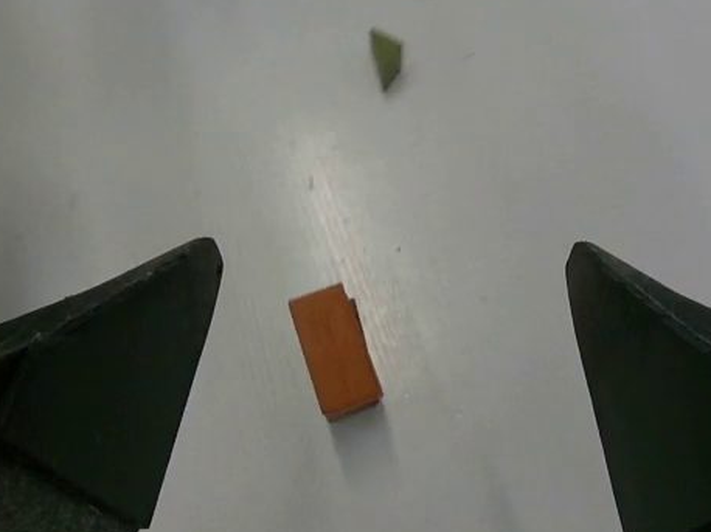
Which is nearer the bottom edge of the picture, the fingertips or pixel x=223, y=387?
Pixel x=223, y=387.

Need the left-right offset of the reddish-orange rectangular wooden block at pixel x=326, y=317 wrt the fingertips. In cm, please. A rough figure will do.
Left by 4 cm.

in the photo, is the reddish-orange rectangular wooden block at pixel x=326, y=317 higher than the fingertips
No.

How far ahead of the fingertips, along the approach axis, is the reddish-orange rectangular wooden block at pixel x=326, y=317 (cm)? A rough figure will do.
Roughly 6 cm.

